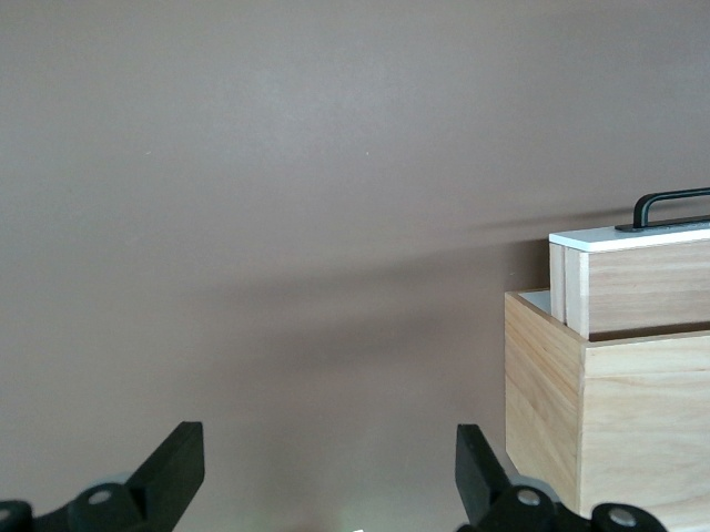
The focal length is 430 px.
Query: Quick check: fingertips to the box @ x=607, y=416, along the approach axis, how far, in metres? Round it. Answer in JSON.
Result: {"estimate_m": 0.25}
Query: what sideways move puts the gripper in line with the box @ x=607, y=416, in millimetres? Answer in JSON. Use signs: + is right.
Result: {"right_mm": 254}
